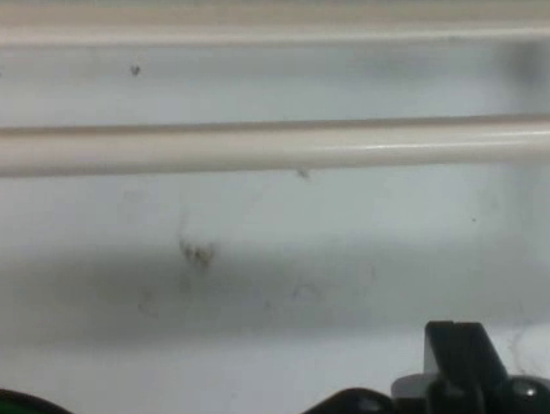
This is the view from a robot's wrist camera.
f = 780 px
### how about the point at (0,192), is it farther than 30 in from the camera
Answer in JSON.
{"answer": false}

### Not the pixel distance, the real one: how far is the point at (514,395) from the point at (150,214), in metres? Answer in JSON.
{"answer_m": 0.284}

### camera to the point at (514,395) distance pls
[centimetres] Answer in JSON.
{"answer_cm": 13.3}

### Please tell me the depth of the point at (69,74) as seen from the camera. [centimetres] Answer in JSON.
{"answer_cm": 42.0}

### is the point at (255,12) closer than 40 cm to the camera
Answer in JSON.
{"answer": true}

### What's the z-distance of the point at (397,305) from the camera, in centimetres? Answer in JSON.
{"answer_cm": 37.9}

